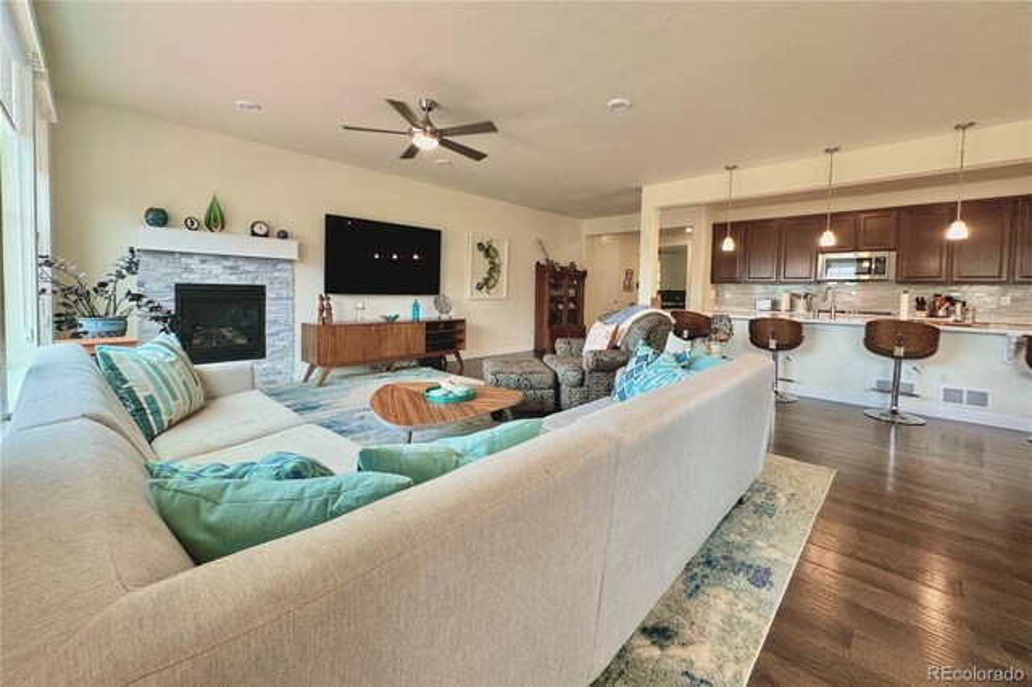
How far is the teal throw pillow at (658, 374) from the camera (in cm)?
225.6
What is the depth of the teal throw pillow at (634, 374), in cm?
258.2
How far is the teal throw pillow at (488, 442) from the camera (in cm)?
117.8
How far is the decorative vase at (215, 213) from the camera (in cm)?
449.2
